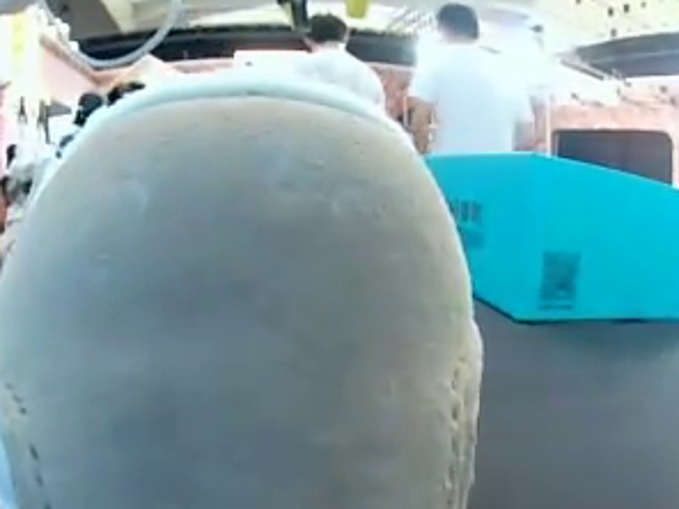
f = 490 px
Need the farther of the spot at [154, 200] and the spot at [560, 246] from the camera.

It would be the spot at [560, 246].

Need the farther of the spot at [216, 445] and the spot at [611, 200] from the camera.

It would be the spot at [611, 200].

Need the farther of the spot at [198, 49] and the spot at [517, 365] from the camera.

It would be the spot at [198, 49].

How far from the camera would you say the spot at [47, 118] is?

Roughly 433.2 cm from the viewpoint.

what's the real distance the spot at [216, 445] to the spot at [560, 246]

roughly 39.3 cm

